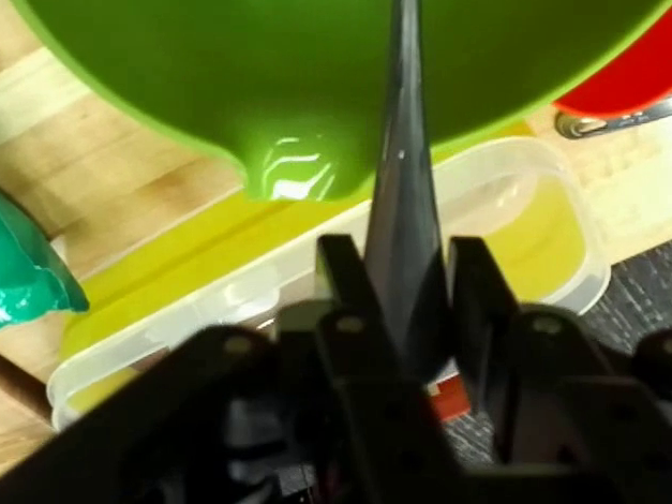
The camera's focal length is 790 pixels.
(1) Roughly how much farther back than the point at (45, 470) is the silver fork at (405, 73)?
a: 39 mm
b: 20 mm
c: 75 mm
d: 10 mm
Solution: c
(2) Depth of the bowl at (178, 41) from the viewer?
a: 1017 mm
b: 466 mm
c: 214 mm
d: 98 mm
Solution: c
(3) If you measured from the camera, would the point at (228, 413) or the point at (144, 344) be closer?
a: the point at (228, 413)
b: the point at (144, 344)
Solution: a
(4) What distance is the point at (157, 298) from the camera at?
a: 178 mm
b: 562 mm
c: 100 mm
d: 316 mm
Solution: d
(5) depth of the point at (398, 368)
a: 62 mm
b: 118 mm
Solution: b
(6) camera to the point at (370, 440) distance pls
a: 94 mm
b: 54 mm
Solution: a
